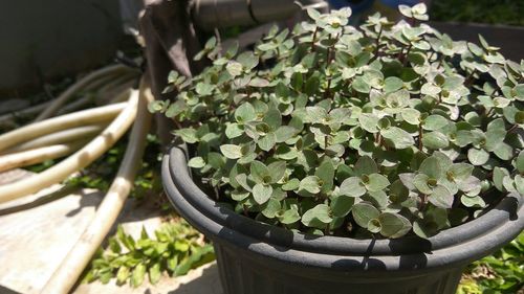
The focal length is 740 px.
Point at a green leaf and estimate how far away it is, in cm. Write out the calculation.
Pixel: (495, 134)
Endpoints: (488, 150), (501, 118)
Size in the image = √((501 - 488)² + (150 - 118)²) = 35 px
Real size ≈ 2.4 cm
Depth = focal length × real size / size in the image = 740 × 2.4 / 35 = 50.7 cm
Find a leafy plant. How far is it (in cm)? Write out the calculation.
Pixel: (150, 255)
Endpoints: (87, 271), (210, 244)
Size in the image = √((210 - 87)² + (271 - 244)²) = 126 px
Real size ≈ 12.0 cm
Depth = focal length × real size / size in the image = 740 × 12.0 / 126 = 70.5 cm
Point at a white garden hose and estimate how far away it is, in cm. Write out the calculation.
Pixel: (106, 206)
Endpoints: (62, 292), (150, 91)
Size in the image = √((150 - 62)² + (292 - 91)²) = 219 px
Real size ≈ 21.2 cm
Depth = focal length × real size / size in the image = 740 × 21.2 / 219 = 71.6 cm
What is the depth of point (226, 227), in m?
0.509
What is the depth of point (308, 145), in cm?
52.9
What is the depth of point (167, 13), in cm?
67.1
